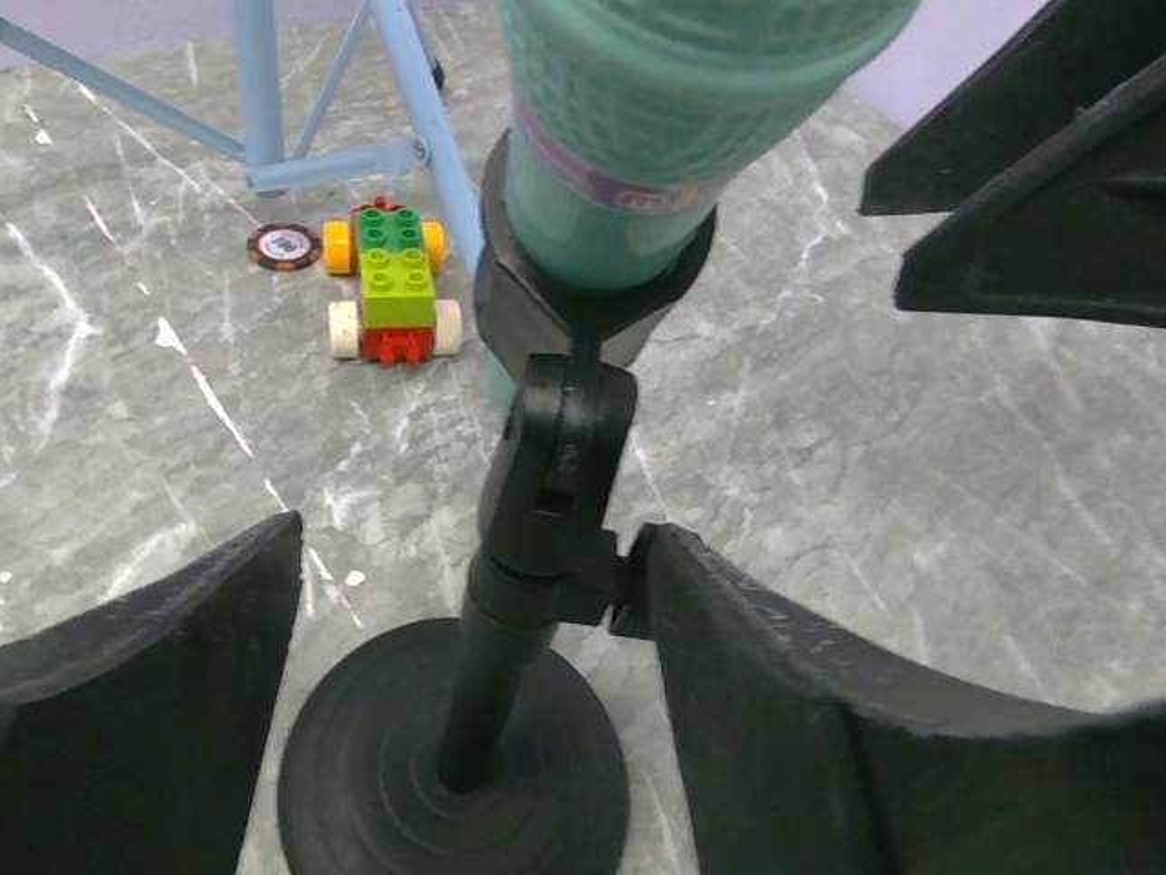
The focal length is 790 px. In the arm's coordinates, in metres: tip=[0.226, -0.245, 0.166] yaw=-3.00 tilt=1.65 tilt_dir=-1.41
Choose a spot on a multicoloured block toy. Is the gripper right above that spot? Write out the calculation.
Multicoloured block toy: pixel (392, 327)
Spot straight below the gripper: (474, 534)
Gap right in the image ~ -0.032 m
Gap up in the image ~ 0.196 m
Image right, in the arm's axes = (cos(yaw), sin(yaw)) = (cos(-3.00), sin(-3.00)) = (-0.990, -0.141)
Image up, in the arm's axes = (-sin(yaw), cos(yaw)) = (0.141, -0.990)
Move = gap right * image right + gap up * image up = -0.032 * (-0.990, -0.141) + 0.196 * (0.141, -0.990) = (0.059, -0.190) m
Goal = tip + move = (0.226, -0.245) + (0.059, -0.190) = (0.285, -0.435) m
Length of the move = sqrt(0.059**2 + (-0.190)**2) = 0.199 m
Lined up (within 0.02 m)? 0.199 >= 0.02, so no
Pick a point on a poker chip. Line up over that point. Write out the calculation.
Poker chip: pixel (279, 247)
Spot straight below the gripper: (474, 534)
Gap right in the image ~ -0.101 m
Gap up in the image ~ 0.280 m
Image right, in the arm's axes = (cos(yaw), sin(yaw)) = (cos(-3.00), sin(-3.00)) = (-0.990, -0.141)
Image up, in the arm's axes = (-sin(yaw), cos(yaw)) = (0.141, -0.990)
Move = gap right * image right + gap up * image up = -0.101 * (-0.990, -0.141) + 0.280 * (0.141, -0.990) = (0.139, -0.263) m
Goal = tip + move = (0.226, -0.245) + (0.139, -0.263) = (0.365, -0.508) m
Length of the move = sqrt(0.139**2 + (-0.263)**2) = 0.297 m
Lined up before moving (within 0.02 m)? 0.297 >= 0.02, so no
